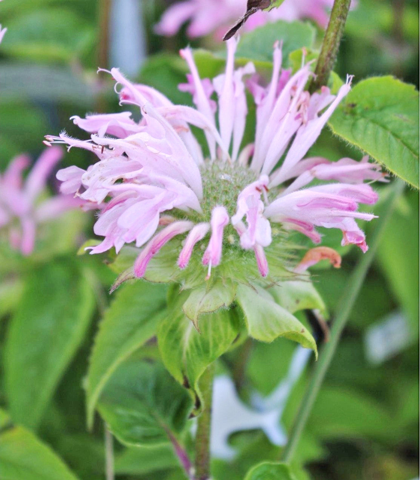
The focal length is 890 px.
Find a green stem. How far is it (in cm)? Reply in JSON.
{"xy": [340, 323], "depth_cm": 17.0}
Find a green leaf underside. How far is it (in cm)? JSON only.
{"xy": [45, 337], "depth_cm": 20.9}
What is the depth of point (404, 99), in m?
0.154
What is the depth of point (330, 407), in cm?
24.7
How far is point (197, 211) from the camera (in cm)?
15.3
